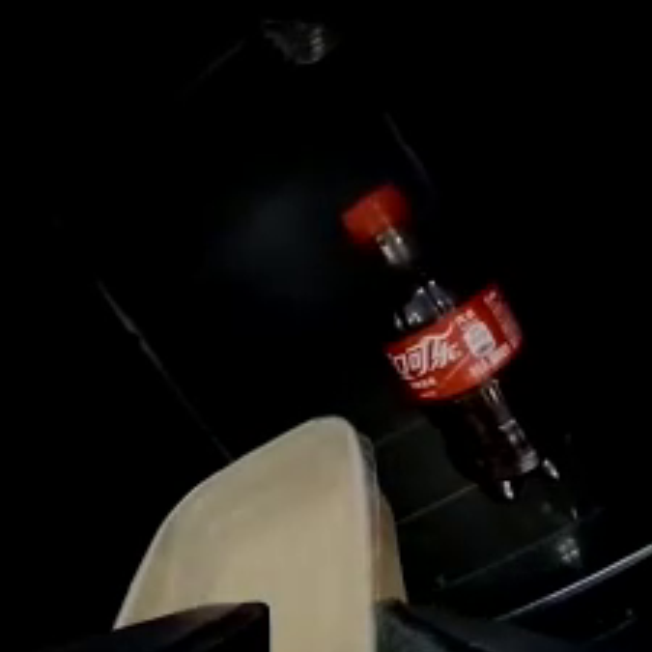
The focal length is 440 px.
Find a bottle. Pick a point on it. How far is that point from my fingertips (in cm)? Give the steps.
Where the fingertips would meet: pixel (280, 590), depth ≈ 10.7 cm
Bottle: pixel (453, 349), depth ≈ 17.9 cm
Forward = object depth − fingertip depth = 17.9 − 10.7 = 7.2 cm
Right of the fingertips ≈ 6.8 cm
Down from the fingertips ≈ -6.8 cm
Total distance = √(forward² + right² + down²) = √(7.2² + 6.8² + (-6.8)²) = 12.0 cm
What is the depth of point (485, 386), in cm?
18.2
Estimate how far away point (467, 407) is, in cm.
18.9
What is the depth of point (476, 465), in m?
0.208
